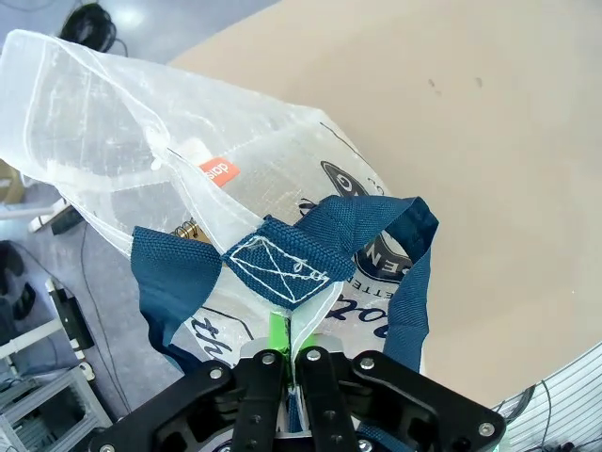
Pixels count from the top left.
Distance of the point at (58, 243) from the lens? 60.6 inches
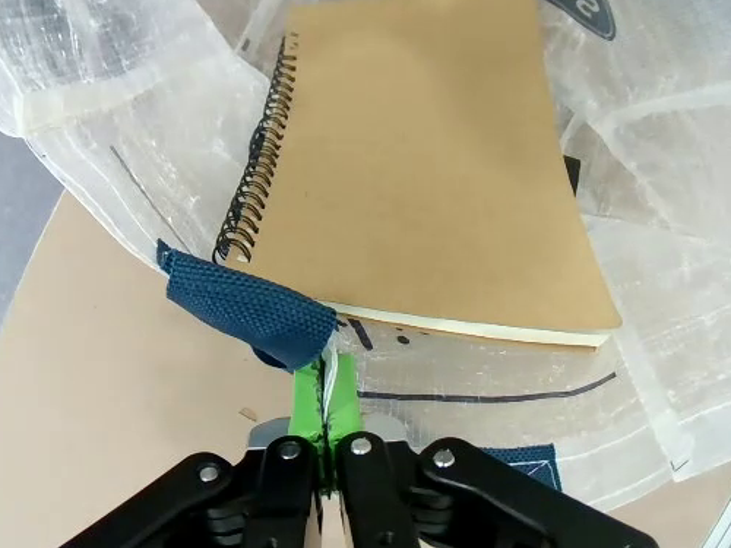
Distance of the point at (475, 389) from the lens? 7.3 inches
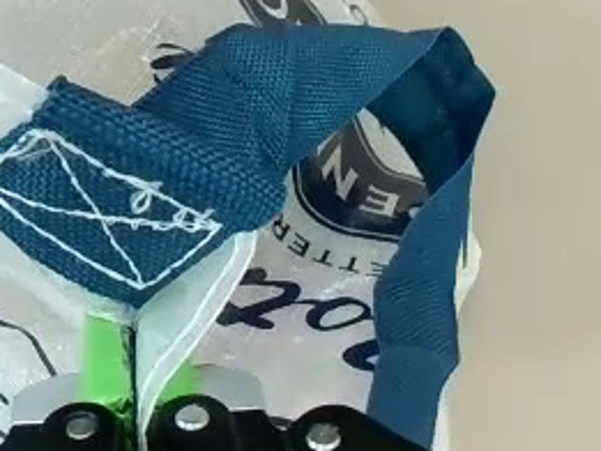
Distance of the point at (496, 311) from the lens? 16.3 inches
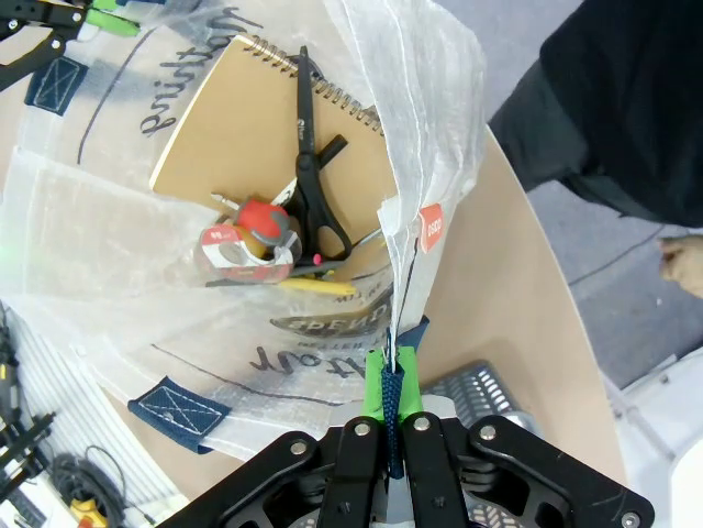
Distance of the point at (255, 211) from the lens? 12.5 inches
